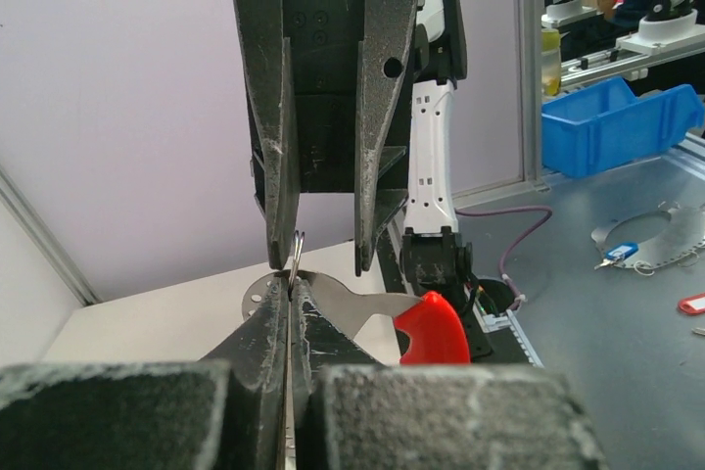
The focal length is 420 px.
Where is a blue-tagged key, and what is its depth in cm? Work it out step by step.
Pixel: (626, 250)
Edge pixels: (599, 263), (636, 245)
Size in the image = √((636 − 599)² + (263 − 245)²) = 41 px
Actual size ≈ 5.9 cm
Distance = focal length × actual size ÷ size in the image = 420 × 5.9 ÷ 41 = 60.4 cm
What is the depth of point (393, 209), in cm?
19.5
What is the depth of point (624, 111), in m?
0.72
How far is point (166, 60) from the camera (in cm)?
74.3
